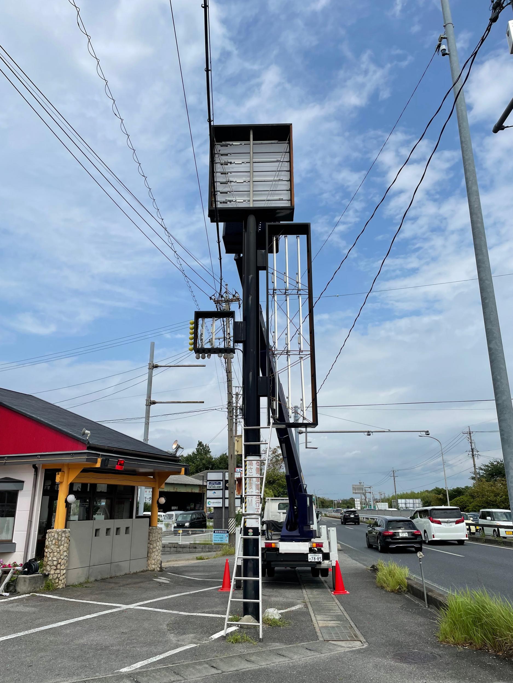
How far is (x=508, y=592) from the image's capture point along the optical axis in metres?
11.0

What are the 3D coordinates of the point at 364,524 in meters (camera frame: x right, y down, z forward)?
(11.69, 19.79, 54.56)

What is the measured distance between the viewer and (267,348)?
1054 centimetres

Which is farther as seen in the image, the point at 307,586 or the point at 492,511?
the point at 492,511

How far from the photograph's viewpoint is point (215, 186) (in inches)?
425

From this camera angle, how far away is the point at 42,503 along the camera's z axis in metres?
12.7

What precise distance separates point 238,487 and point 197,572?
19576 millimetres

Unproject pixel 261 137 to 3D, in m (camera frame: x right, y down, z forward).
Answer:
(0.11, -4.66, 11.47)

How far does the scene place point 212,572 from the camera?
54.5 ft

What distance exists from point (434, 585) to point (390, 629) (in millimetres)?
5292

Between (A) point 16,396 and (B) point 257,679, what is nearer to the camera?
(B) point 257,679

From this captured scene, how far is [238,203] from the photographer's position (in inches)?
421

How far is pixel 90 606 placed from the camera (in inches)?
384

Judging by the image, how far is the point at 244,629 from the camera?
751 centimetres

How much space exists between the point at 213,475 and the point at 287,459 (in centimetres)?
1660

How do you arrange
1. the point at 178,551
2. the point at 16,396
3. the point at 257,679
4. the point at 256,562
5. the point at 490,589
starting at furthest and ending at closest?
the point at 178,551
the point at 16,396
the point at 490,589
the point at 256,562
the point at 257,679

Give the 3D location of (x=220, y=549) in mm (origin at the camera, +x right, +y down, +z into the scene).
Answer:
(-1826, 10522, 25500)

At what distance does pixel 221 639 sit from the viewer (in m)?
7.16

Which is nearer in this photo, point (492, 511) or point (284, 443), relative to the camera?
point (284, 443)

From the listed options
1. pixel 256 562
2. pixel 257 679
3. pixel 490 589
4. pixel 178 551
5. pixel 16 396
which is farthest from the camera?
pixel 178 551

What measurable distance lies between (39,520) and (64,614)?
407 cm

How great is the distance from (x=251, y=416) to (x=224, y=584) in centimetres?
539

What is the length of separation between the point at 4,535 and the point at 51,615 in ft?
12.8
